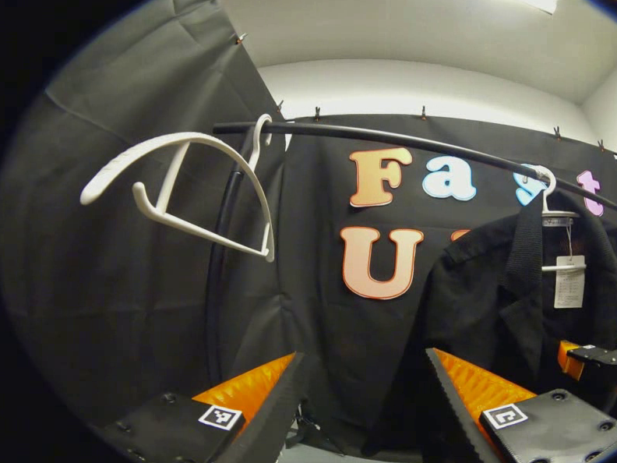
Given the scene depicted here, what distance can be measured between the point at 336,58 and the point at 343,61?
100 mm

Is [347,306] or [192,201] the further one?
[347,306]

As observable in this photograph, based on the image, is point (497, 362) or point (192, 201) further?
point (192, 201)

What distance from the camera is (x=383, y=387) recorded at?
0.86 m

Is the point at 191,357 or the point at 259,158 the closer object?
the point at 191,357

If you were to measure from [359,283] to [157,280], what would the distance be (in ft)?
2.48

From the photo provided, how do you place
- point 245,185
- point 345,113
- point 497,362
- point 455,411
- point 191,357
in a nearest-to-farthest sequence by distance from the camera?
point 455,411 < point 497,362 < point 191,357 < point 245,185 < point 345,113

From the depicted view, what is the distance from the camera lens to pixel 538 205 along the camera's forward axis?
0.852 feet

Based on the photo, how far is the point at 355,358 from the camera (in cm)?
93.5

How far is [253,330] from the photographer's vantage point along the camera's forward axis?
91.2 centimetres

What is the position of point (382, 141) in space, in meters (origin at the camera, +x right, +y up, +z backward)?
(0.093, 0.138, -0.303)

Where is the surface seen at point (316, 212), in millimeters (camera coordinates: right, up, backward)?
(36, 100, -1157)

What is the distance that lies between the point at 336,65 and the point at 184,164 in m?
1.86

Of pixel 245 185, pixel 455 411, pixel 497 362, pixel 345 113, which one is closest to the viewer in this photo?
pixel 455 411

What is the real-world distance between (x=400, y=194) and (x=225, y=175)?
2.306ft

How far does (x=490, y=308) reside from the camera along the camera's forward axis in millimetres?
269

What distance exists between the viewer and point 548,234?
25.1cm

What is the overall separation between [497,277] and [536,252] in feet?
0.25

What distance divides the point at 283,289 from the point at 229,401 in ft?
3.30

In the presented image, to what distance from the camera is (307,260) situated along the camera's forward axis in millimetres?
1103

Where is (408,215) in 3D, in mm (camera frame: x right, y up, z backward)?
(408, 77, -961)

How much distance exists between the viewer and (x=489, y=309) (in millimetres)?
269

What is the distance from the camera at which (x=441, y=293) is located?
32.4cm
